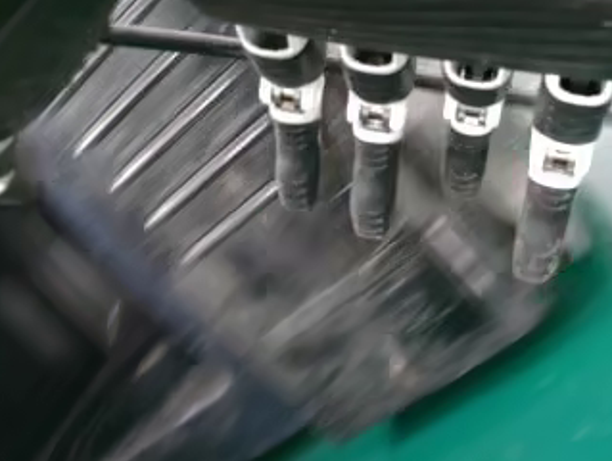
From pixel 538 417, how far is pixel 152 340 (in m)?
0.39

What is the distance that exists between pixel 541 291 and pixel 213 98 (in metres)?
0.12

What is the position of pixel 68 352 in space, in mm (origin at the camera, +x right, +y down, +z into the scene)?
(-217, 109, 636)

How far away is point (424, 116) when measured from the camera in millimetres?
220

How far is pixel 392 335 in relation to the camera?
24.1 cm

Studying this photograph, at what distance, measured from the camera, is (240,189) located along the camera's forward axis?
232 millimetres

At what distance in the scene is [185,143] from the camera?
0.23 meters

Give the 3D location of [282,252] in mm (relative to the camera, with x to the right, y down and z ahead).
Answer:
(-8, 7, 238)

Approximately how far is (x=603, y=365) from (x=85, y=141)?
18.3 centimetres

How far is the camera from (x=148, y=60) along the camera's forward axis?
223mm

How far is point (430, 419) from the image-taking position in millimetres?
257

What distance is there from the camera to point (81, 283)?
666 millimetres

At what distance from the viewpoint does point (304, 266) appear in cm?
23.8

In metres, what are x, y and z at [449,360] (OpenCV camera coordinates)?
(0.049, 0.045, 0.241)

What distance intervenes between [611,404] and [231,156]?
5.46 inches

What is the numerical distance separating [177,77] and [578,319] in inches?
6.13

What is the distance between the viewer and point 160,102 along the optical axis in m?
0.23
